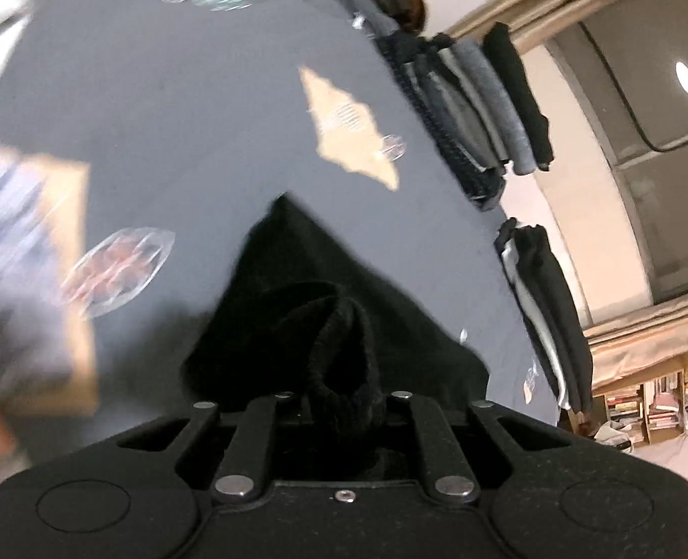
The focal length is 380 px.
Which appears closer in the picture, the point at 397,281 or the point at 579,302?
the point at 397,281

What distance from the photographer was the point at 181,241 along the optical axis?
281 mm

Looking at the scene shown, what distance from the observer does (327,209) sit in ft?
1.468

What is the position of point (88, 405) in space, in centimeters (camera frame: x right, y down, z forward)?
(-16.0, 7.9, 18.5)

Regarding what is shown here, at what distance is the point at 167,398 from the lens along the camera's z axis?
0.752ft

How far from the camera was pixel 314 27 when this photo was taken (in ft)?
2.001

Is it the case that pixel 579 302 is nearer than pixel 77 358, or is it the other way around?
pixel 77 358

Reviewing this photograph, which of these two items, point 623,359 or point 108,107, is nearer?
point 108,107

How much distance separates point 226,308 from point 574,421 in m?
2.306

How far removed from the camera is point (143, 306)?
0.788 ft

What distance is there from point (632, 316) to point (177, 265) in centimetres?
217.9

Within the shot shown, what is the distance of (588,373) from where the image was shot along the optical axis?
0.884m

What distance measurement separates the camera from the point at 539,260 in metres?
0.781

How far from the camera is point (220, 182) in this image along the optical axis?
1.090 ft

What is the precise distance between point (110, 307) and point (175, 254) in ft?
0.235

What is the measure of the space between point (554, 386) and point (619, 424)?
1373mm

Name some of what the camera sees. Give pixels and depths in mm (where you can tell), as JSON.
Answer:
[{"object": "dark grey bedspread", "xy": [195, 120], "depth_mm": 330}, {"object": "black garment", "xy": [335, 306]}]

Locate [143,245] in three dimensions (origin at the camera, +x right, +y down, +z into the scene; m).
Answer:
(-0.151, -0.026, 0.254)
